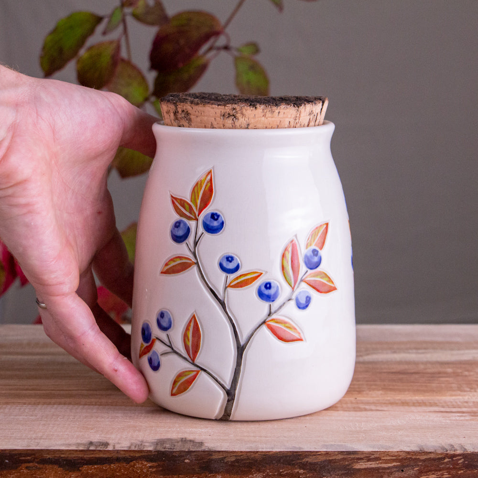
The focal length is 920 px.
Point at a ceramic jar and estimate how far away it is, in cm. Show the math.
Pixel: (244, 274)
Opposite edges: (241, 131), (246, 418)
Size in pixels = √((246 - 241)² + (418 - 131)²) = 287 px
Actual size ≈ 13.5 cm
Depth = focal length · actual size / size in pixels = 920 · 13.5 / 287 = 43.3 cm
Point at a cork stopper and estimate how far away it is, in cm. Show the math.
Pixel: (242, 111)
Opposite edges: (162, 110), (324, 113)
Size in pixels = √((324 - 162)² + (113 - 110)²) = 162 px
Actual size ≈ 7.5 cm
Depth = focal length · actual size / size in pixels = 920 · 7.5 / 162 = 42.6 cm
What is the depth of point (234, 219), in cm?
42.3
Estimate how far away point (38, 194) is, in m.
0.433
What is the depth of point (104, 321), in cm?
52.4
